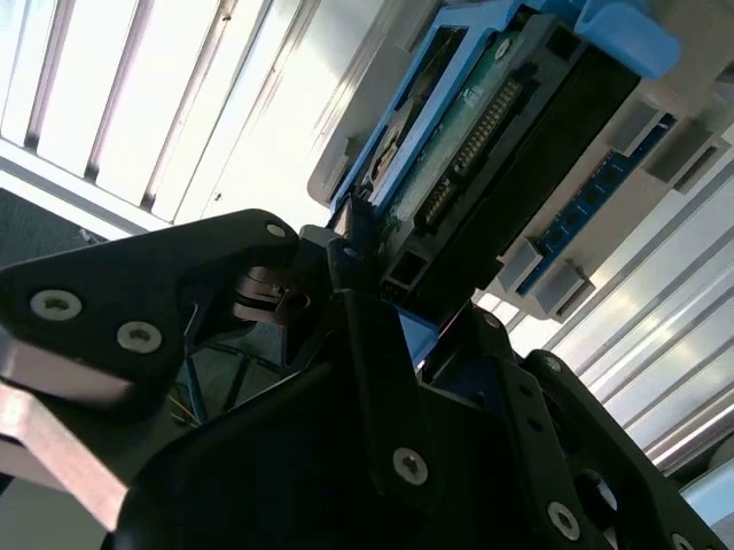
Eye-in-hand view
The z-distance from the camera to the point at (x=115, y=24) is 26.2 centimeters.
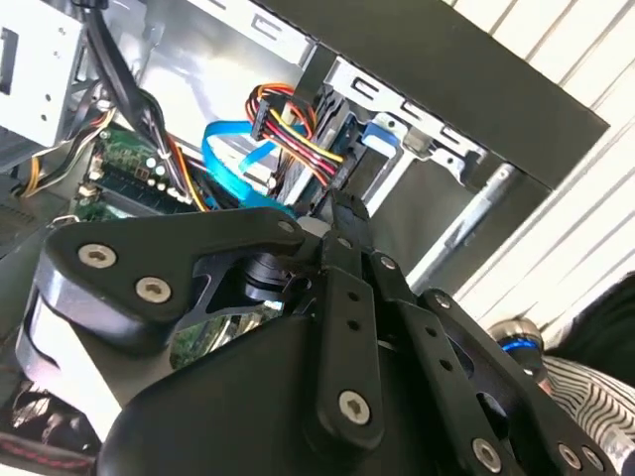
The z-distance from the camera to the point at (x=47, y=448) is 31.7 centimeters.
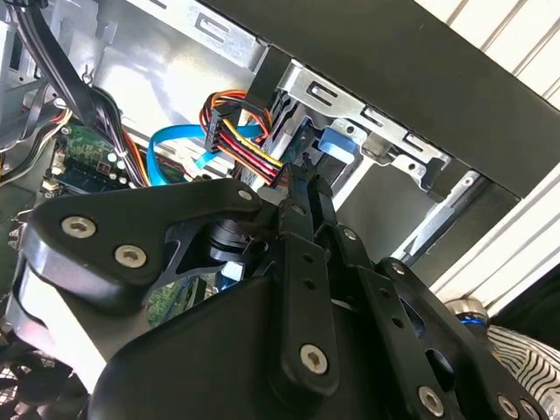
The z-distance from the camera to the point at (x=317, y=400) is 6.1 centimeters.
